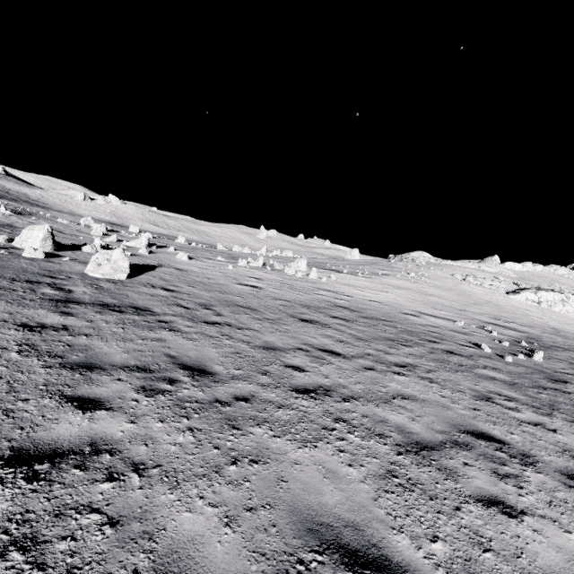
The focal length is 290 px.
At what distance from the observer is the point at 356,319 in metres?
13.5

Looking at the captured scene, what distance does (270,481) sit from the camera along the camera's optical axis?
3.43 metres

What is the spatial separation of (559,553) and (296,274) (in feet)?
68.3

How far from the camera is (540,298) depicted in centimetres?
3647

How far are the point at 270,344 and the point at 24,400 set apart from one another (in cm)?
519

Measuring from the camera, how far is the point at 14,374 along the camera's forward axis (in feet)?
14.2

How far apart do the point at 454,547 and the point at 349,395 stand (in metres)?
3.01

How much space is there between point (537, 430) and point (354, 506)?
5677mm

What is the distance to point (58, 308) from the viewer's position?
23.9ft

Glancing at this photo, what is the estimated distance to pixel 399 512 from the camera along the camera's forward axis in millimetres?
3396

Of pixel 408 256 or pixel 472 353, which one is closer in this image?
pixel 472 353

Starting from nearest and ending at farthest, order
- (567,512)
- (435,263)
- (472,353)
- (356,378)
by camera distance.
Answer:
(567,512) → (356,378) → (472,353) → (435,263)

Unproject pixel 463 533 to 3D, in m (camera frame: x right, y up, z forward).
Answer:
(2.03, -2.84, 3.31)

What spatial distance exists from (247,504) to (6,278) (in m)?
10.3

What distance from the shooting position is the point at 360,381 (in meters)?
6.87

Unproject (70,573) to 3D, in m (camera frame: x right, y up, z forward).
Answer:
(-1.63, -2.15, 2.16)

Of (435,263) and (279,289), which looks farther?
(435,263)

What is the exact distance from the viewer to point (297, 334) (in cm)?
946

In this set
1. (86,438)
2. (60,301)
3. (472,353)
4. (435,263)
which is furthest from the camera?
(435,263)

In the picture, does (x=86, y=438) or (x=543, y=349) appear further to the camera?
(x=543, y=349)

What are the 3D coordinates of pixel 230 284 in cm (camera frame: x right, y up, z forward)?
(-310, 12, 1588)

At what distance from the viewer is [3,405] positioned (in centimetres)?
366

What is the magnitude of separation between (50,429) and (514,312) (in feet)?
120
